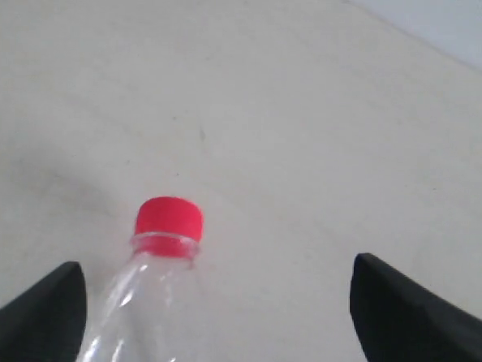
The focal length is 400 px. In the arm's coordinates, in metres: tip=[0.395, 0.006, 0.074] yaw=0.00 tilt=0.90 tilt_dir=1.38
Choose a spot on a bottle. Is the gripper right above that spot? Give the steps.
Bottle: pixel (145, 325)
Going straight down, the gripper lands at: (169, 333)
Gap right in the image ≈ -0.012 m
Gap up in the image ≈ 0.003 m
Image right, in the arm's axes = (cos(yaw), sin(yaw)) = (cos(0.00), sin(0.00)) = (1.000, 0.000)
Image up, in the arm's axes = (-sin(yaw), cos(yaw)) = (0.000, 1.000)
Move = gap right × image right + gap up × image up = -0.012 × (1.000, 0.000) + 0.003 × (0.000, 1.000) = (-0.012, 0.003) m
Target = tip + move = (0.395, 0.006) + (-0.012, 0.003) = (0.383, 0.009) m
Distance to move = √((-0.012)² + 0.003²) = 0.012 m
Lined up (within 0.02 m)? 0.012 < 0.02, so yes
